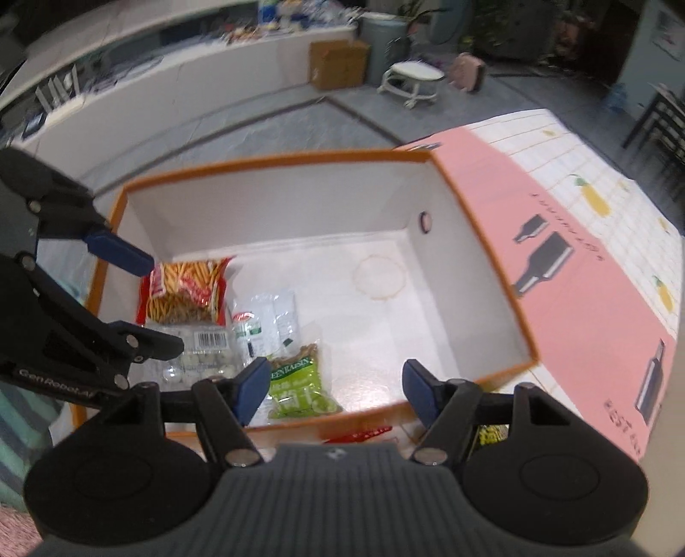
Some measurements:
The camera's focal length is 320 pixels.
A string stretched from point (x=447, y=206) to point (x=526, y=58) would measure 3.705 m.
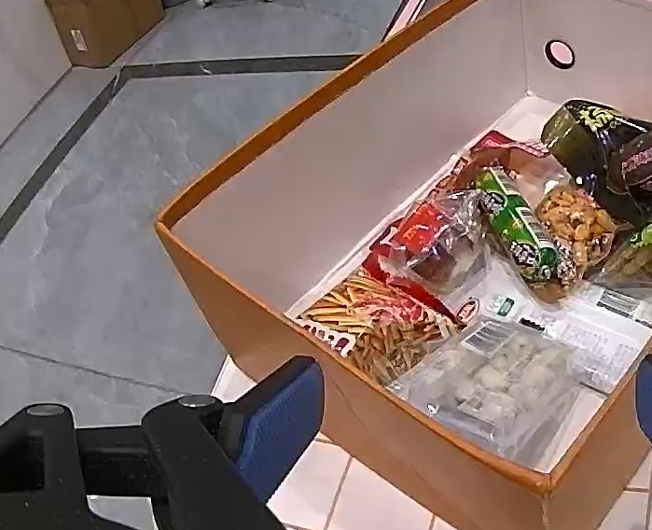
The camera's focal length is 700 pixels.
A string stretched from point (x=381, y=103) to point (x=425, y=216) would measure 0.075 m.
